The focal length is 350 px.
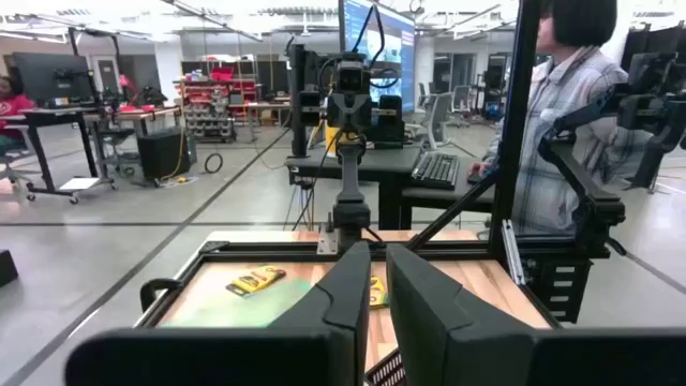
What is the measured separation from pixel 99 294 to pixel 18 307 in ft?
1.163

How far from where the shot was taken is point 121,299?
1797 mm

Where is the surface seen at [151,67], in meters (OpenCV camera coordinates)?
(-2.279, -1.515, 4.033)

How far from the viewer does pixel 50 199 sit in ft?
9.431

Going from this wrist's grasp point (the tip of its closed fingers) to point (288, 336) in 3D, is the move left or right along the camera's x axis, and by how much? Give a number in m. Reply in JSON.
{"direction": "left", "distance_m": 0.016}

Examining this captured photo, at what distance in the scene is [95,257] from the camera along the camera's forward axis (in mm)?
2136

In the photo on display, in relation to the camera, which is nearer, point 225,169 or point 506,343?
point 506,343

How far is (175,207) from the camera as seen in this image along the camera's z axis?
2.764 metres

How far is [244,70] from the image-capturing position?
3.982 meters

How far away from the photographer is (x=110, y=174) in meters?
3.393

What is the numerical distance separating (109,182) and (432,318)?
3.747 m

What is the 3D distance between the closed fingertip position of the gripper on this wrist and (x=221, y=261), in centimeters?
62.6

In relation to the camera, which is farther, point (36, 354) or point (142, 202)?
point (142, 202)

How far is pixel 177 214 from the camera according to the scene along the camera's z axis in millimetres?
2651

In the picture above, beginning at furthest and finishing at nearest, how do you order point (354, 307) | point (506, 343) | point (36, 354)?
point (36, 354) > point (354, 307) > point (506, 343)

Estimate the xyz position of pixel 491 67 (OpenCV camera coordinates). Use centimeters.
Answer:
(155.0, -137.7, 367.6)

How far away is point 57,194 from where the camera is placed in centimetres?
292.2

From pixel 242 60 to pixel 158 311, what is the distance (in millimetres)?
3903

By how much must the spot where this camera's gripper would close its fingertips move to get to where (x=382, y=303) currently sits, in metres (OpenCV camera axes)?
(0.049, 0.158, 0.459)

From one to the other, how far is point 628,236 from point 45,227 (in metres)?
4.090

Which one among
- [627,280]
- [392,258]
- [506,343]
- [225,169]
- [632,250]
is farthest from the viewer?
[225,169]

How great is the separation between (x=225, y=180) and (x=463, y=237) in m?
2.871

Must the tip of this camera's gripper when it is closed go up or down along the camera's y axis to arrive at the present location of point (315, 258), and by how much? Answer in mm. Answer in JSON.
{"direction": "down", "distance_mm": 102}

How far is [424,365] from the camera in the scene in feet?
0.232

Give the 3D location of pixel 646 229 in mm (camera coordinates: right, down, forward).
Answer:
(2115, 237, 2412)

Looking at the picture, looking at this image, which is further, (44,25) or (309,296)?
(44,25)

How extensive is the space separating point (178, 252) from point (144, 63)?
290.1cm
